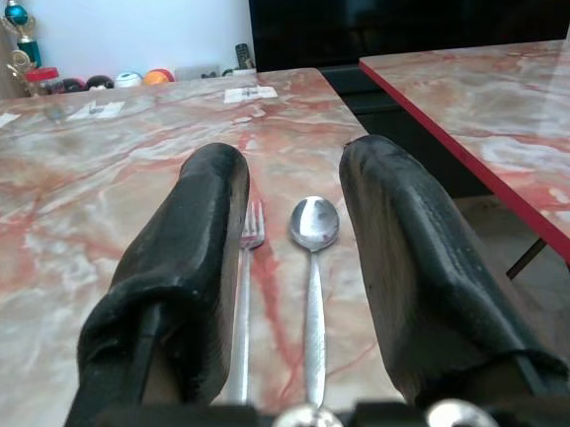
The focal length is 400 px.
- camera range to the spot at 457,106: 561mm
- 3D dist the spot at 285,101 to the spot at 327,254: 467mm
- spoon position in the image: 312,267
